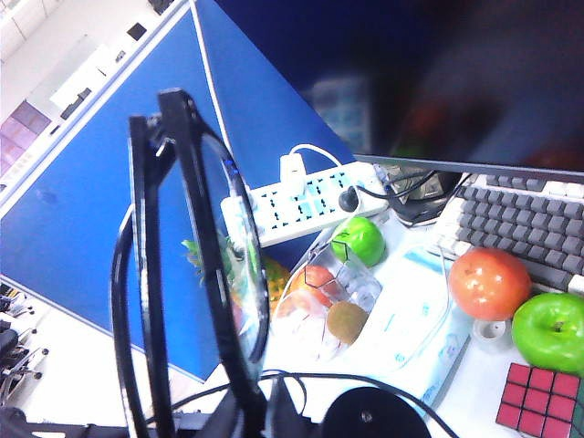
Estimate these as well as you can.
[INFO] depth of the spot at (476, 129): 330 mm
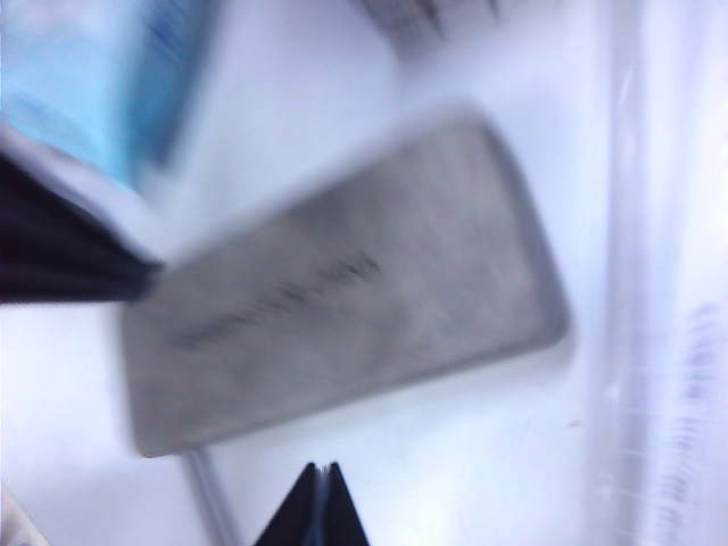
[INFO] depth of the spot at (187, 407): 178 mm
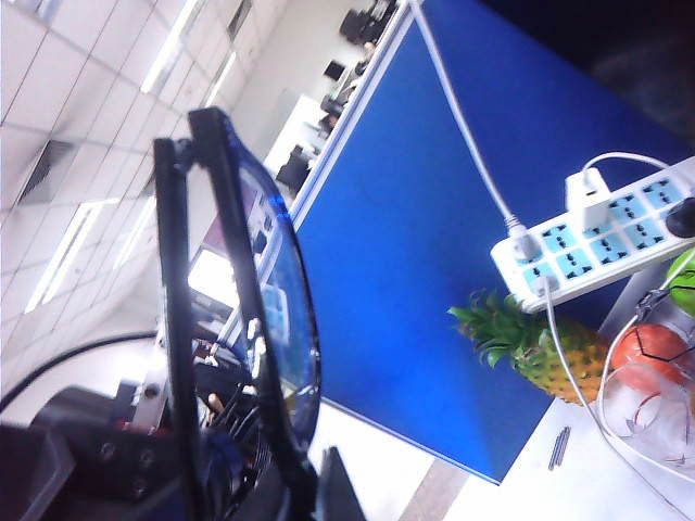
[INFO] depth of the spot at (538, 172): 645 mm
